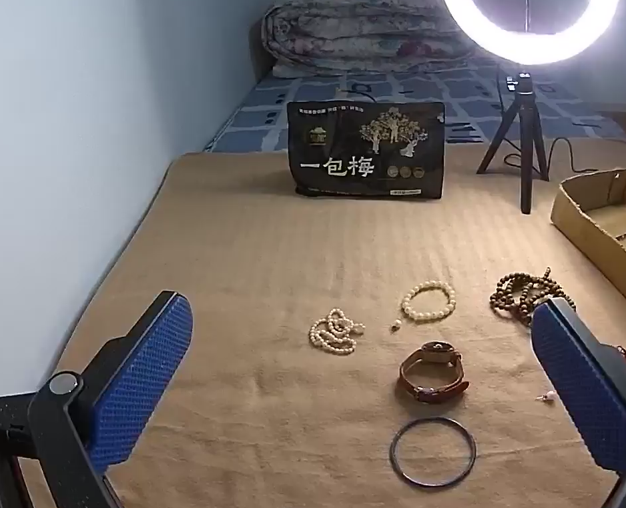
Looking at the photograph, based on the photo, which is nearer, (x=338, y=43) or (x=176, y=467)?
(x=176, y=467)

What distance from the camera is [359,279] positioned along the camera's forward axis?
0.489 metres

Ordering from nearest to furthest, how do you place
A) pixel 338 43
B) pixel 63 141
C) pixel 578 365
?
pixel 578 365, pixel 63 141, pixel 338 43

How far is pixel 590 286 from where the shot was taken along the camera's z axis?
16.27 inches

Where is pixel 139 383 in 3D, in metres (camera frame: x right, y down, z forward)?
(-0.042, 0.032, 0.090)

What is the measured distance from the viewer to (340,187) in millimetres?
626

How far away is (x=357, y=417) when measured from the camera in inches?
13.74

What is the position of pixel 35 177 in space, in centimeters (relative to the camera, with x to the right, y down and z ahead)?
(-32.8, -7.2, 39.7)

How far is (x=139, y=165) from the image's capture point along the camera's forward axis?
0.636 meters

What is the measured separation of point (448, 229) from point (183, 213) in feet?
1.323

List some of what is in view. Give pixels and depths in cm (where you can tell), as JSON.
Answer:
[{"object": "folded quilt", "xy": [356, 25], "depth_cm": 113.4}, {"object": "small pearl strand", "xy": [335, 331]}, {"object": "dark bangle", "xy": [433, 451]}, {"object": "black snack bag", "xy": [366, 151], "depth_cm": 59.3}, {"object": "tripod", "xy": [526, 161], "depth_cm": 54.0}, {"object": "brown leather watch", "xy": [433, 373], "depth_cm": 37.4}]

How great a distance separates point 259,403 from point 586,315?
0.357 meters

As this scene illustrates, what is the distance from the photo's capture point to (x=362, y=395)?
365 mm

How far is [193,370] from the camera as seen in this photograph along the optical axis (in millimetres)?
402

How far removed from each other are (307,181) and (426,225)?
198 mm

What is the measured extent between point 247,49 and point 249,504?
122.2cm

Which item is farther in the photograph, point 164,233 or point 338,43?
point 338,43

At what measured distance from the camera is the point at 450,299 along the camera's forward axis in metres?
0.438
